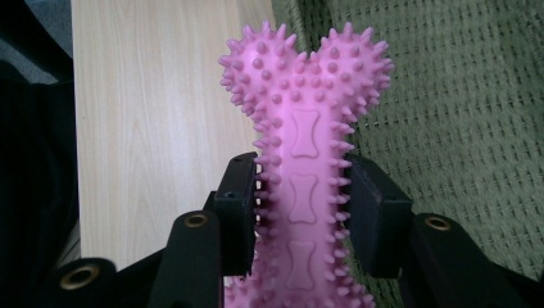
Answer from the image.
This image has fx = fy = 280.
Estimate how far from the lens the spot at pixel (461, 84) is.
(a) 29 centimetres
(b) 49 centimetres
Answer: (a)
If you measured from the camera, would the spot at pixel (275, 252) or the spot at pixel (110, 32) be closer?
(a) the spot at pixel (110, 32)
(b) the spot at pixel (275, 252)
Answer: (b)
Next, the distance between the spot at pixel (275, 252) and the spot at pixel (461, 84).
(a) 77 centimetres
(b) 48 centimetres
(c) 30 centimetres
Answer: (c)
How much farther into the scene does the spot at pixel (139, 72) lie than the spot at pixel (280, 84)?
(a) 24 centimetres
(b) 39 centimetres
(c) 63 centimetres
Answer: (a)
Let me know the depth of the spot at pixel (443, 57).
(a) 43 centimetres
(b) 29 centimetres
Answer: (b)
